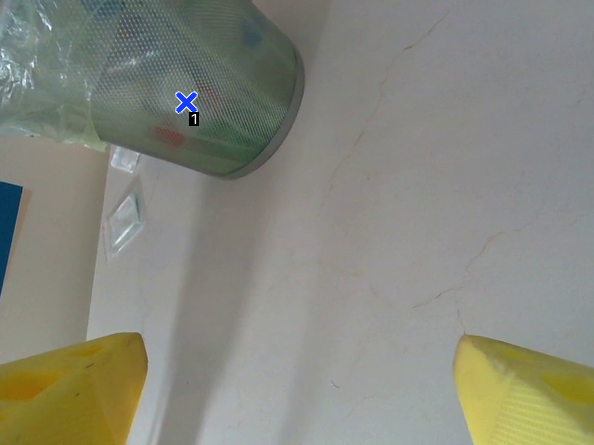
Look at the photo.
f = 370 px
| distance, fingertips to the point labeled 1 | 0.322 metres |
